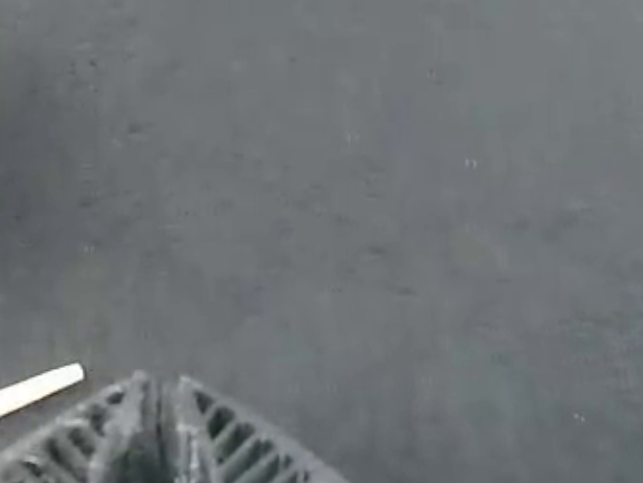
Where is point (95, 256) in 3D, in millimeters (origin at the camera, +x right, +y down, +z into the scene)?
(-58, 4, 219)

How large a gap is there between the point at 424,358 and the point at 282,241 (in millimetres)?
47

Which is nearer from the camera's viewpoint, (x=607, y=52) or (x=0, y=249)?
(x=0, y=249)

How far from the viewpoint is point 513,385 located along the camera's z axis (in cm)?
22.4

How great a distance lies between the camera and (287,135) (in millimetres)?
250

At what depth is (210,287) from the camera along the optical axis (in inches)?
8.70

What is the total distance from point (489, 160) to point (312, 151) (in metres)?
0.051

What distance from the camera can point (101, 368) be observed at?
20.5 cm

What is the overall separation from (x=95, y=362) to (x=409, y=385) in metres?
0.077

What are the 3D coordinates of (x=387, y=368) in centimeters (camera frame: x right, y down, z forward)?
(1.6, 3.2, 22.0)

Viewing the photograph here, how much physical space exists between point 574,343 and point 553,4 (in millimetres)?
120

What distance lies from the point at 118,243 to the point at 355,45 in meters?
0.100

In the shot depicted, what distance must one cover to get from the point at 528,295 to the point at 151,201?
0.103 metres

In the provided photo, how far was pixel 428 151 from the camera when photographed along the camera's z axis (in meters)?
0.256

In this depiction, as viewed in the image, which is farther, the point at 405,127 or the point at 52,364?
the point at 405,127

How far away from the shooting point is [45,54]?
24.9cm

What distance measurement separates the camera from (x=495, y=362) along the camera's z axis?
0.742 ft

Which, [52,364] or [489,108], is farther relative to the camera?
[489,108]

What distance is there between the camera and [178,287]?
0.719 feet

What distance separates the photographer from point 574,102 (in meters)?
0.275

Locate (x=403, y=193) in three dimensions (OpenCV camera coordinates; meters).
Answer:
(0.022, -0.013, 0.247)
